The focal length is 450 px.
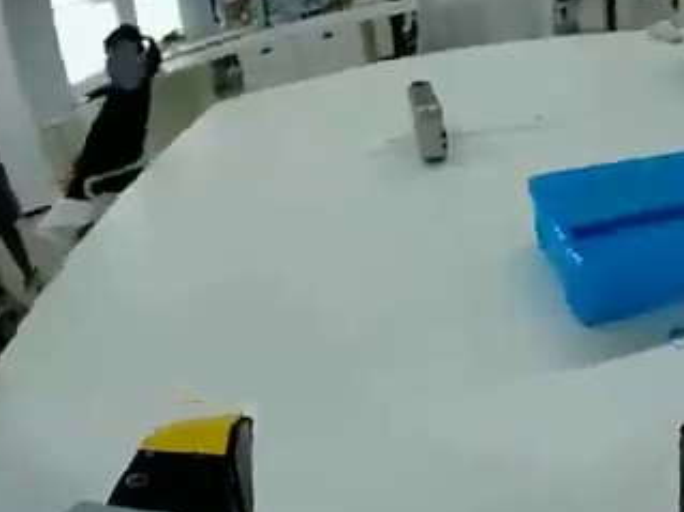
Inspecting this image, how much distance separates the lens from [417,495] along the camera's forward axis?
21.7cm

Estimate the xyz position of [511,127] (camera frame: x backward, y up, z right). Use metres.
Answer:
(-0.644, 0.199, 0.259)

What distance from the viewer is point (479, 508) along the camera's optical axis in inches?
7.86

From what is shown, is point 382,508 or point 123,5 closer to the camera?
point 382,508

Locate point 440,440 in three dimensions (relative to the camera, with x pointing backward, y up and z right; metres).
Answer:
(-0.243, -0.108, 0.051)

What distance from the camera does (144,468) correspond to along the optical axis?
0.086 metres

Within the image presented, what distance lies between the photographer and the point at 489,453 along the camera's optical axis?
225 millimetres

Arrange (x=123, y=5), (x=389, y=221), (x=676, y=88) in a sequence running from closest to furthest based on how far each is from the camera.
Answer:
(x=389, y=221)
(x=676, y=88)
(x=123, y=5)

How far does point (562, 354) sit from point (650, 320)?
0.240 feet

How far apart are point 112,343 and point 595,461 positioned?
0.406 meters

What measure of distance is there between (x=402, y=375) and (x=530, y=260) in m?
0.157

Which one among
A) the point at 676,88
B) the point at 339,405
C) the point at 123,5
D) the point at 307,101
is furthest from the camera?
the point at 123,5

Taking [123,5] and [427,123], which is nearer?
[427,123]

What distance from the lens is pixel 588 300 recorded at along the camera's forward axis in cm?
26.5

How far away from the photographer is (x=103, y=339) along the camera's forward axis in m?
0.403

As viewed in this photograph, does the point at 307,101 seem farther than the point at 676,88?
Yes

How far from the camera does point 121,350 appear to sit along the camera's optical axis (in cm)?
38.4

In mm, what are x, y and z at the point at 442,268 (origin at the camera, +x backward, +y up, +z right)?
(-382, -12, 86)

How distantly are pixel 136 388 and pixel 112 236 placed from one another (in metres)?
0.355

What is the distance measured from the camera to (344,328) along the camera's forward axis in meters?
0.347

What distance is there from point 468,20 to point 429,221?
1.260 meters

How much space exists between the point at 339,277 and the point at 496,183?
22.5cm

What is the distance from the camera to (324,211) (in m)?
0.528
